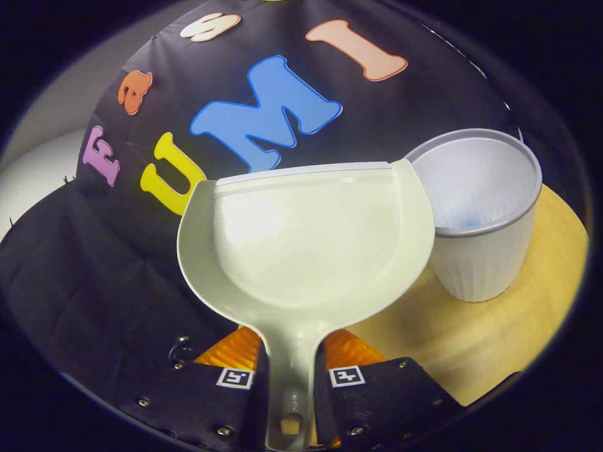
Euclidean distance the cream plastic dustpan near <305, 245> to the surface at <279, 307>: 5.8 cm
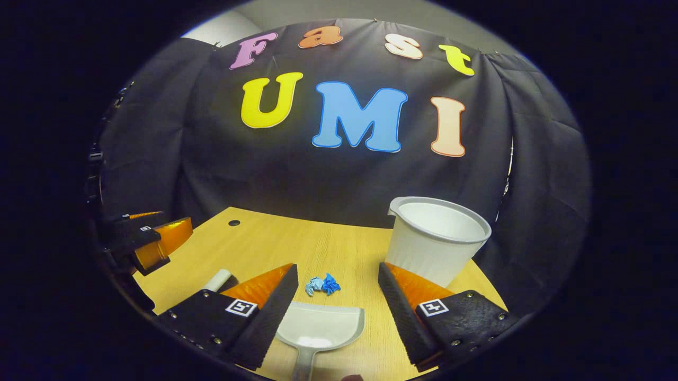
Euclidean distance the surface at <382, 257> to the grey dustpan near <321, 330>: 28.7 cm
